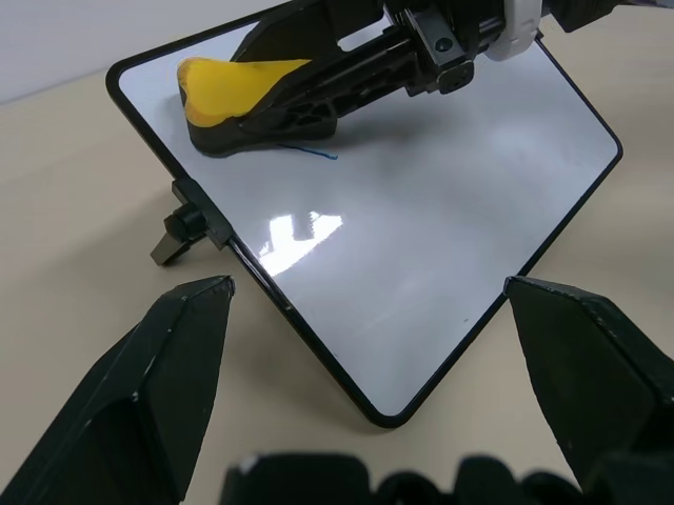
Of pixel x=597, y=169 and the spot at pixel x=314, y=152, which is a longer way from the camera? pixel x=597, y=169
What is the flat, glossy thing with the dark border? It's a small whiteboard with a black frame.
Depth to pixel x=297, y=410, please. 18.0 cm
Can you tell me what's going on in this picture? A black robotic gripper holds a yellow eraser against a black-framed whiteboard with a small blue mark on it, while another gripper's dark fingers frame the foreground.
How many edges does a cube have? Twelve edges
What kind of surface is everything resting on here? Everything is on a plain, smooth beige surface.
